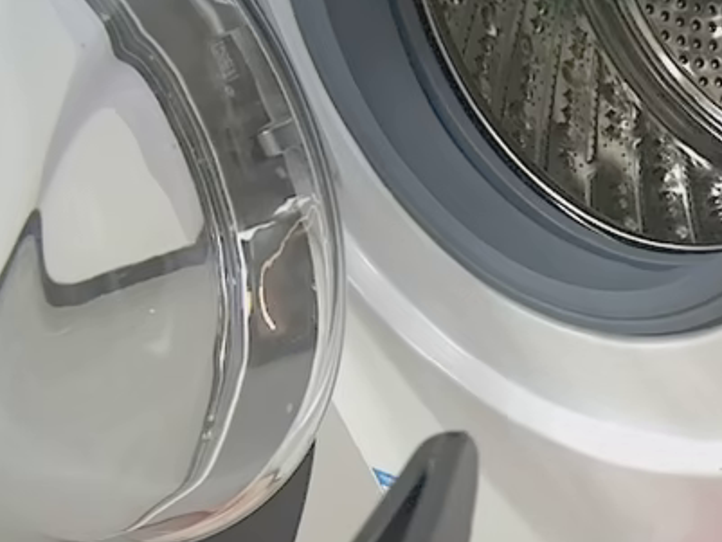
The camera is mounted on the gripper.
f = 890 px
Prompt: which is deeper the spot at column 400, row 294 or the spot at column 571, row 245
Response: the spot at column 400, row 294

Prompt: Tell me if the spot at column 346, row 47 is beyond 20 cm from the camera.
Response: yes

Prompt: Compute the depth of the spot at column 640, row 490 in camera coordinates.
Response: 49.7 cm

